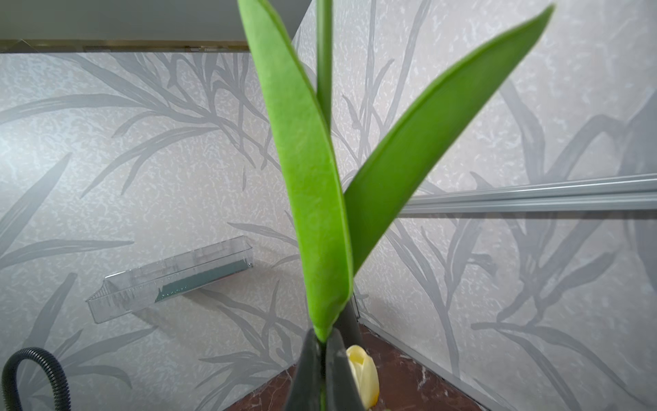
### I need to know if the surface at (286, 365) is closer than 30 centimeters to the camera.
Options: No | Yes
No

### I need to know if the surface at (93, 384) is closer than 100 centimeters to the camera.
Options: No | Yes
Yes

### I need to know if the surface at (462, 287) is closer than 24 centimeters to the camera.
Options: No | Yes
No

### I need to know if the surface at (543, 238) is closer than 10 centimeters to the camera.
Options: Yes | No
No

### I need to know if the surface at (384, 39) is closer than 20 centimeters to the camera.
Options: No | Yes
No

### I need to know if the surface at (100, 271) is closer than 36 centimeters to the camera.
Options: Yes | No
No

